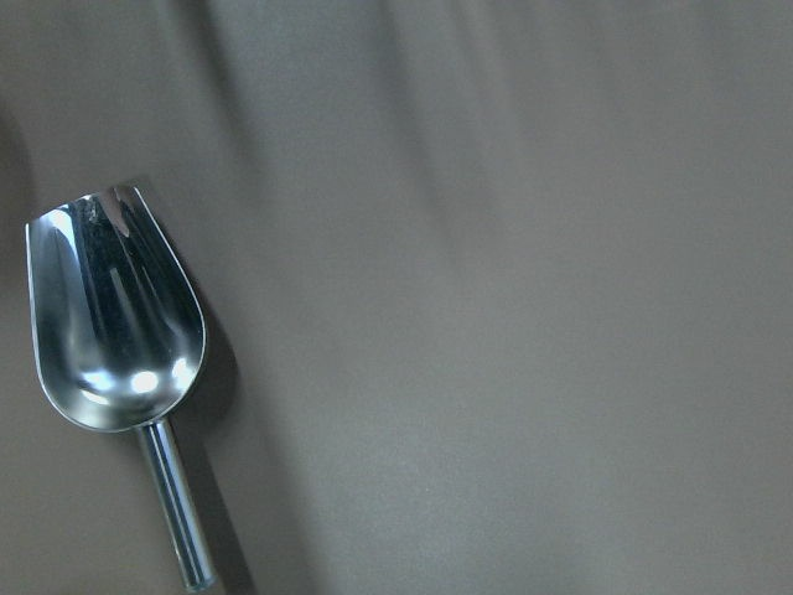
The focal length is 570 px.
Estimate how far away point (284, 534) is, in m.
0.368
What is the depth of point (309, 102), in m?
0.359
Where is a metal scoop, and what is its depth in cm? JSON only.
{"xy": [119, 329], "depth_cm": 33.5}
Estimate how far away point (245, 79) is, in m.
0.357
